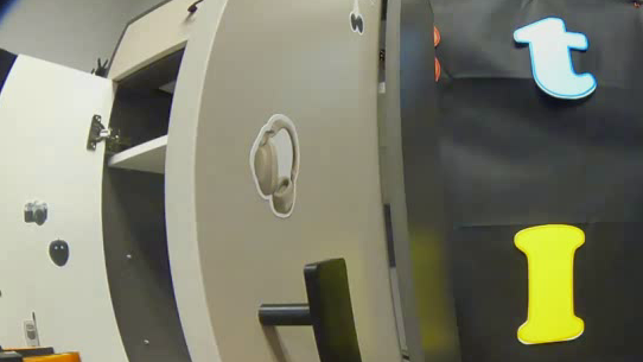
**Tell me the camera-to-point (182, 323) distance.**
Close to 12.1 centimetres.

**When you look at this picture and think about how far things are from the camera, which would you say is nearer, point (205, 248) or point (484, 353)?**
The nearer one is point (205, 248).

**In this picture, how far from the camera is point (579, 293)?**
I'd say 66.2 centimetres.

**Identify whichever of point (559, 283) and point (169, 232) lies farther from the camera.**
That's point (559, 283).

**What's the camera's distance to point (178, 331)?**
It's 66.2 centimetres away.

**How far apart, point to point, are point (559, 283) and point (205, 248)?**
Roughly 81.9 centimetres.

